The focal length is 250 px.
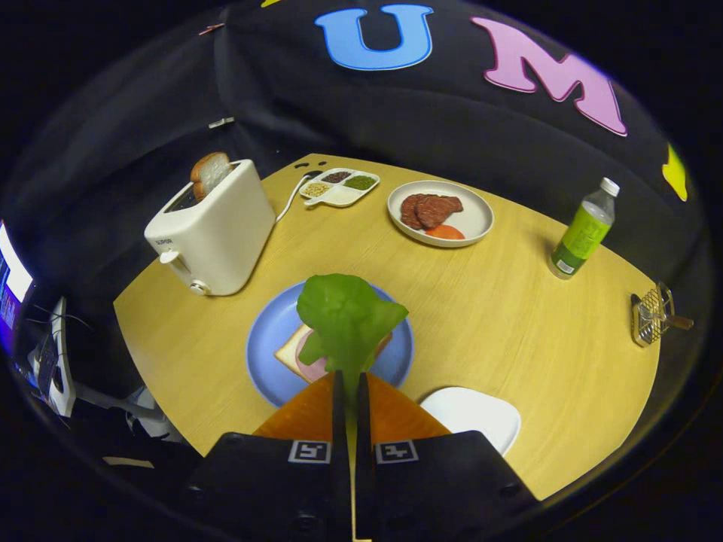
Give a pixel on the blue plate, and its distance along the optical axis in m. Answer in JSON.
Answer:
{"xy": [265, 339], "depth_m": 0.289}

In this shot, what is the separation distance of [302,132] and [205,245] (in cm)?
71.3

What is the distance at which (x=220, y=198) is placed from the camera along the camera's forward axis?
0.283 metres

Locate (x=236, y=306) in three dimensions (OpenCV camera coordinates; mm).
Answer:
(-198, 62, 353)

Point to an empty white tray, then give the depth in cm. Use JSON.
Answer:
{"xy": [476, 413], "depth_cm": 21.4}

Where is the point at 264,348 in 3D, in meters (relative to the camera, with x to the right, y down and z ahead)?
(-0.122, 0.111, 0.280)

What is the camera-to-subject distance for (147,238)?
238 mm

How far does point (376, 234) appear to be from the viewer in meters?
0.436

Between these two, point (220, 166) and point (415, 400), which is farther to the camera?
point (220, 166)

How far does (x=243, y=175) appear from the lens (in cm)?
33.1

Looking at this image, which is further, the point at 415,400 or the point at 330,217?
the point at 330,217

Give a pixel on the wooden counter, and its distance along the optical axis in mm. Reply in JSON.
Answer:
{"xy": [506, 317], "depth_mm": 300}

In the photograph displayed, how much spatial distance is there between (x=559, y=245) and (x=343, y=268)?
1.226 feet

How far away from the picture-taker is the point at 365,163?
0.653m

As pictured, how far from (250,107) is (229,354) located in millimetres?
985

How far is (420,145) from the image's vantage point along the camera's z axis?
57.4 centimetres

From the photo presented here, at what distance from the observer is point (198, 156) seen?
72.4 cm

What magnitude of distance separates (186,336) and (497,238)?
580 millimetres

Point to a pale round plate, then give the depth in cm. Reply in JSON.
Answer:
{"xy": [476, 218], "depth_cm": 44.0}

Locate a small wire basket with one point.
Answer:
[654,313]

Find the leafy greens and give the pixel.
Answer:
(346, 317)

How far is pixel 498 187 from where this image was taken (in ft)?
1.762

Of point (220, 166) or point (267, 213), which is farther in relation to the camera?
point (267, 213)
